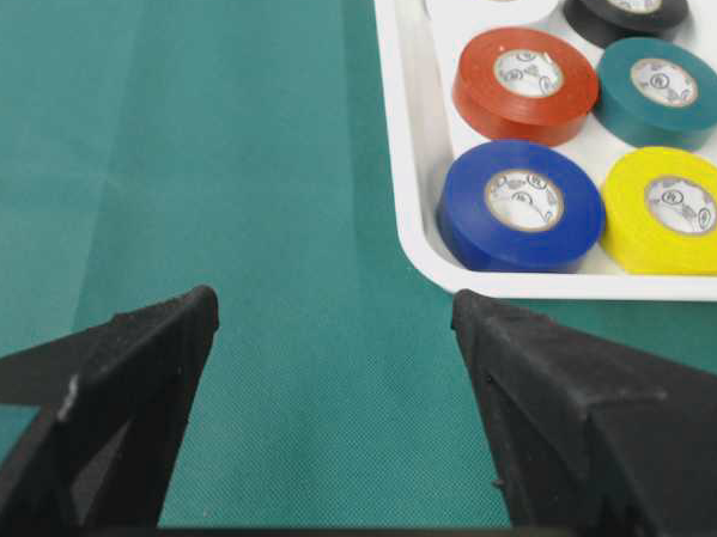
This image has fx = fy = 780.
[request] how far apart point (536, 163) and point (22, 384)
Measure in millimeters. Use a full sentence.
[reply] Measured in 3D, the distance from point (536, 163) to point (22, 384) is 314 mm.
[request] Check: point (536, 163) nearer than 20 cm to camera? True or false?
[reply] False.
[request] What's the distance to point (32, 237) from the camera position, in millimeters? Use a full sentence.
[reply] Looking through the camera, point (32, 237) is about 341 mm away.
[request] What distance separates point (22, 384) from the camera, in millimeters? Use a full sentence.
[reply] Relative to the camera, point (22, 384) sits at a depth of 94 mm.
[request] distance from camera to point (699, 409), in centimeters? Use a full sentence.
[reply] The z-distance from the camera to point (699, 409) is 8.7 cm.
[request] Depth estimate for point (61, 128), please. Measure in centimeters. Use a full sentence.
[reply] The camera is separated from point (61, 128) by 38.0 cm.
